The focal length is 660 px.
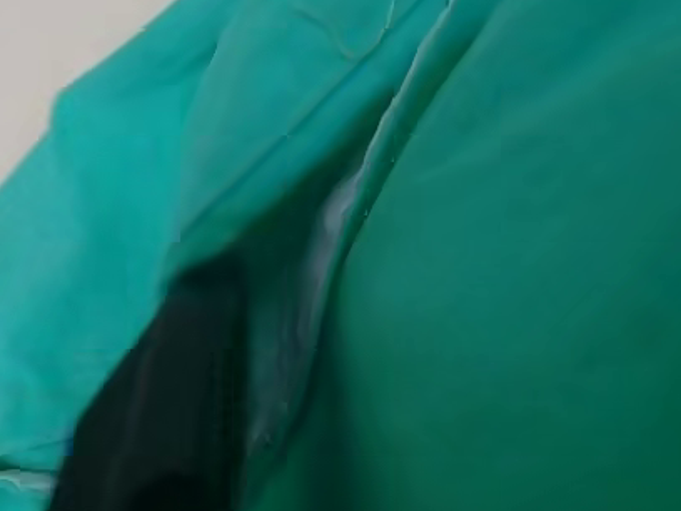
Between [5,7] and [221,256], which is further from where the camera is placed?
[5,7]

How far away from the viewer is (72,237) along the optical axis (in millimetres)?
128

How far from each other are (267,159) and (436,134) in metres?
0.022

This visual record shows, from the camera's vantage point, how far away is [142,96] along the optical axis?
128 millimetres

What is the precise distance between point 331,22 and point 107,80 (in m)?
0.061

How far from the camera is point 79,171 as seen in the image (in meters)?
0.131

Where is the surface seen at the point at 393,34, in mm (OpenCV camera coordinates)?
(7, -31, 91)

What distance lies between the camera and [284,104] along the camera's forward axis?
8.7cm

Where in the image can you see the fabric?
(554, 232)

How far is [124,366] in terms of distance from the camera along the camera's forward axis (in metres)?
0.071

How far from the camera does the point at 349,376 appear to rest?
85mm

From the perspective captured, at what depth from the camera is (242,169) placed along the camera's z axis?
0.281 ft

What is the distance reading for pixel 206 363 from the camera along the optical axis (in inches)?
2.74

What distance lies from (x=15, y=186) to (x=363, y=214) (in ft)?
0.294

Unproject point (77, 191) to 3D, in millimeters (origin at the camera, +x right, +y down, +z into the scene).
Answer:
(-54, -13, 131)

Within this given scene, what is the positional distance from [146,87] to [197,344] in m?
0.075
